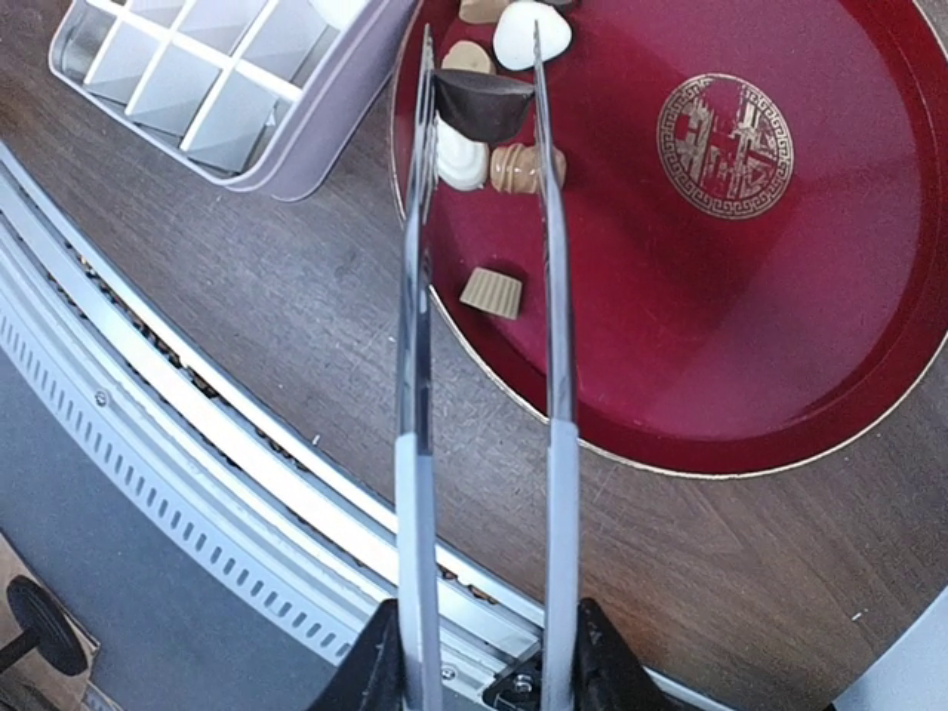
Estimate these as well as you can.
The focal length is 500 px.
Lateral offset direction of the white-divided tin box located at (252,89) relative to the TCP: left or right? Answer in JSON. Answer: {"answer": "left"}
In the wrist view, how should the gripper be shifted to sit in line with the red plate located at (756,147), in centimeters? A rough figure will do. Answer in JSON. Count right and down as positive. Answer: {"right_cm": 13, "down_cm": -10}
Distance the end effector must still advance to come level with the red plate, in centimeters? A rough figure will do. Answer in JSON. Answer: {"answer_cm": 16}
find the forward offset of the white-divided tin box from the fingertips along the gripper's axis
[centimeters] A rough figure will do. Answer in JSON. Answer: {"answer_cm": 15}
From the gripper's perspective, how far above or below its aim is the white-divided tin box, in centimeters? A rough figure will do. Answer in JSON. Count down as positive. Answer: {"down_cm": -12}
